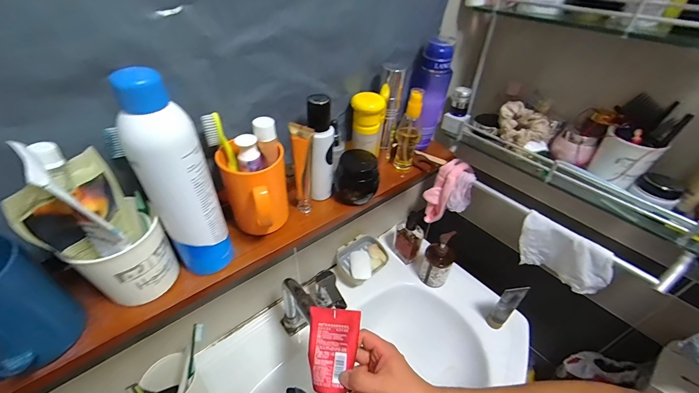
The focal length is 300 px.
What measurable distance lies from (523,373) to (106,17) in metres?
0.826

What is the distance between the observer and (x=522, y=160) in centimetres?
59.8

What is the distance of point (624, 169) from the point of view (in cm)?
51.5

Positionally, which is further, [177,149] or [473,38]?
[473,38]

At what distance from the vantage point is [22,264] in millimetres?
255

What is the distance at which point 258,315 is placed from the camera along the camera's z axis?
678mm

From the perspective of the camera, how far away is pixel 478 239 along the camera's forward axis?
1026 millimetres

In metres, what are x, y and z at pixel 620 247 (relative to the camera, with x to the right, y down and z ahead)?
(0.594, 0.112, 0.647)

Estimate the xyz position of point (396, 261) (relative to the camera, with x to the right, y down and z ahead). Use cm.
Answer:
(13.0, 18.0, 82.3)

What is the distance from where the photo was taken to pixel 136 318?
0.326 metres

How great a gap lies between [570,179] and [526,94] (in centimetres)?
20.3

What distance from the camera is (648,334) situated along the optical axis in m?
0.677

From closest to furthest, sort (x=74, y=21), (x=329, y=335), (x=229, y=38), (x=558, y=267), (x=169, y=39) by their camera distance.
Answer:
(x=74, y=21), (x=169, y=39), (x=229, y=38), (x=329, y=335), (x=558, y=267)

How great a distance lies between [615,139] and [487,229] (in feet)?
1.422

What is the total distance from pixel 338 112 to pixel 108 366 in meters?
0.567

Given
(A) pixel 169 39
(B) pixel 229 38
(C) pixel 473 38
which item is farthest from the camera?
(C) pixel 473 38

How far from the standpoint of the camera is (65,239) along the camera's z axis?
10.17 inches

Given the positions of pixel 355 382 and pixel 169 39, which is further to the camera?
pixel 355 382

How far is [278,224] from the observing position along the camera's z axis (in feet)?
1.394

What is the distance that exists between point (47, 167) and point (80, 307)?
169 mm

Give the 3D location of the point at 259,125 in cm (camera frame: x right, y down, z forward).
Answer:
(-10.7, -8.4, 35.2)

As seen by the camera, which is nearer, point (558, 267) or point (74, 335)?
point (74, 335)

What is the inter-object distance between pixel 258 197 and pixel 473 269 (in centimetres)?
95.1
